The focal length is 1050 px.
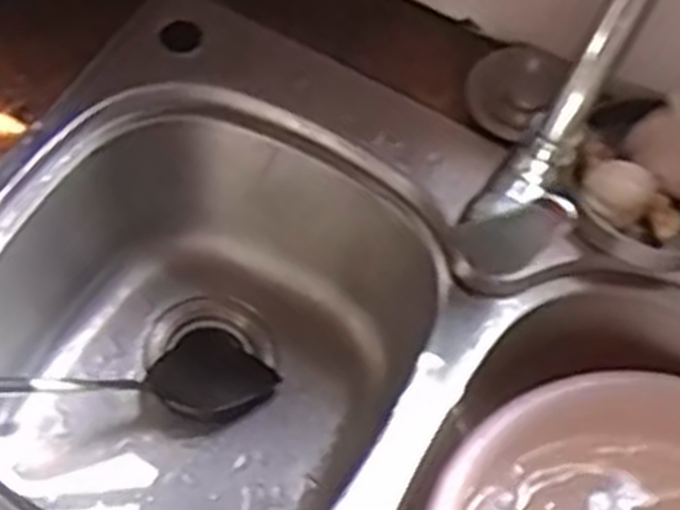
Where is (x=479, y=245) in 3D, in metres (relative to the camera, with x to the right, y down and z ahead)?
(0.083, -0.005, 0.647)

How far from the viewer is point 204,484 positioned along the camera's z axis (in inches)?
30.53

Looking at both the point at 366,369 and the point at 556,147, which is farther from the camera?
the point at 366,369

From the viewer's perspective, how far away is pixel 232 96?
2.446ft

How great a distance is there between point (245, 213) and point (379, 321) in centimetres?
13.4

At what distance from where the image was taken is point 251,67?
0.757 m

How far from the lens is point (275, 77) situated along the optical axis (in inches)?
29.74

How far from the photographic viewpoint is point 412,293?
81.2 centimetres

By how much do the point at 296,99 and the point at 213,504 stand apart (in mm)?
302

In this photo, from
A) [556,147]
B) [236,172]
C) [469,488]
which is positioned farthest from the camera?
[236,172]

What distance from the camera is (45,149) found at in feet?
2.316

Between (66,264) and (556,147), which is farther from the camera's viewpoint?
(66,264)

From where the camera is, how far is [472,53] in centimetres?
80.5

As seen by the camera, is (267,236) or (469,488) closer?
(469,488)

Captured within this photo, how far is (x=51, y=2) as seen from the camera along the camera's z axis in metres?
0.768

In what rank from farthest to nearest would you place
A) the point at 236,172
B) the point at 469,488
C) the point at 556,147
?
the point at 236,172
the point at 469,488
the point at 556,147

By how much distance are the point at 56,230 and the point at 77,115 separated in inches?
3.35

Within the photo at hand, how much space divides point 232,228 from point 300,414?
0.156 metres

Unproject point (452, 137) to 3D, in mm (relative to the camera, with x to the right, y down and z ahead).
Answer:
(76, -79, 745)

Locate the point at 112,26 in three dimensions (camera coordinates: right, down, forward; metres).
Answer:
(-0.165, -0.164, 0.767)

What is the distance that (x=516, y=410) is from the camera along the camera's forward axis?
0.724m

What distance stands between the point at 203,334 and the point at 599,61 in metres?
0.428

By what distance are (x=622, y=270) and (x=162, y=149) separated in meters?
0.330
